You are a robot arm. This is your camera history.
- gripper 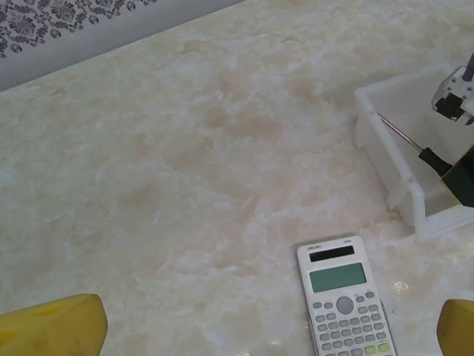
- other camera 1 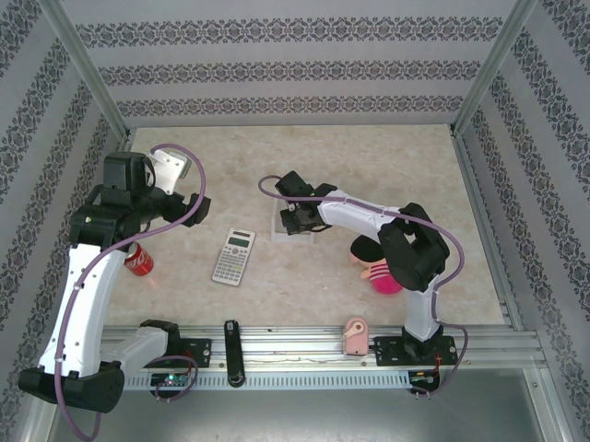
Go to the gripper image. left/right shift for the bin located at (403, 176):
Right 13.7 centimetres.
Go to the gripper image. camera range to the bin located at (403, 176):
35.0 centimetres.
